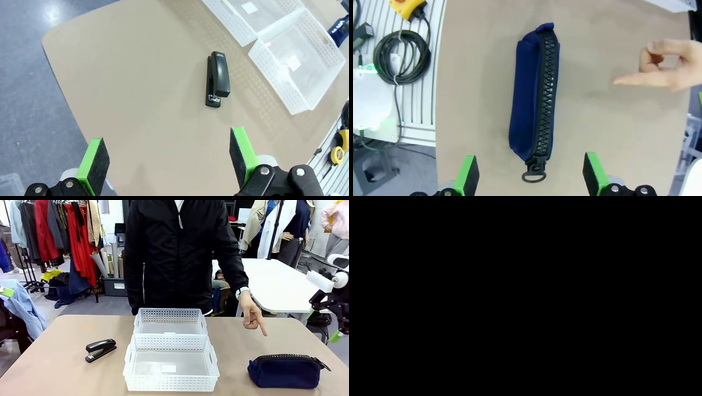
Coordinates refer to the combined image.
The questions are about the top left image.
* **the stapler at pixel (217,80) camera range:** 42.6 cm.
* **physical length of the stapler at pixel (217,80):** 11.9 cm.
